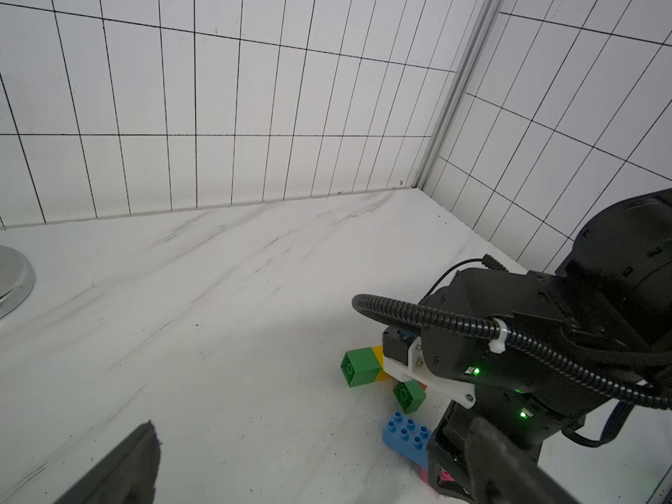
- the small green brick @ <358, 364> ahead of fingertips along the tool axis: 24.7 centimeters
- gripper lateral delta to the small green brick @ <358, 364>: 7.6 centimeters right
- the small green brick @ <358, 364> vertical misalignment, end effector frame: 22.1 centimeters down
